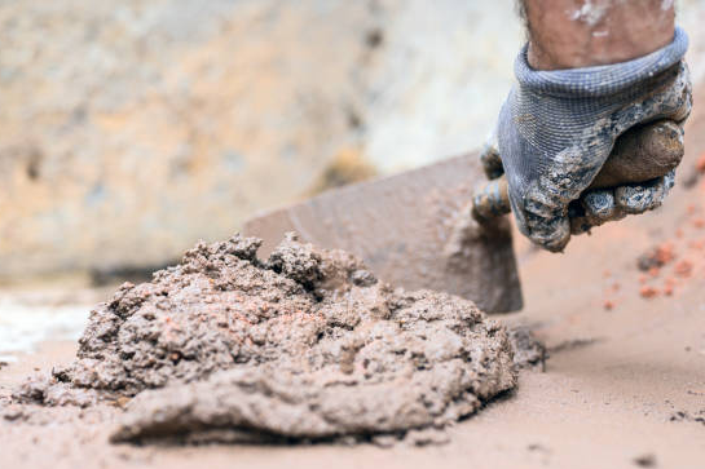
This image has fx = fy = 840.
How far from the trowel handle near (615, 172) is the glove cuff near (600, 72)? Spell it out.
seven centimetres

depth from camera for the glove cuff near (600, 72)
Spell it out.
forty centimetres

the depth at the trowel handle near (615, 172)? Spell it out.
forty-six centimetres

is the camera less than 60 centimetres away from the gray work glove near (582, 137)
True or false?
true

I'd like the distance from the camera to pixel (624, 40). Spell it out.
forty centimetres

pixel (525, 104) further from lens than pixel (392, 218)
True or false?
false

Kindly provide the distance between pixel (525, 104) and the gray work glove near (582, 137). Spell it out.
four centimetres

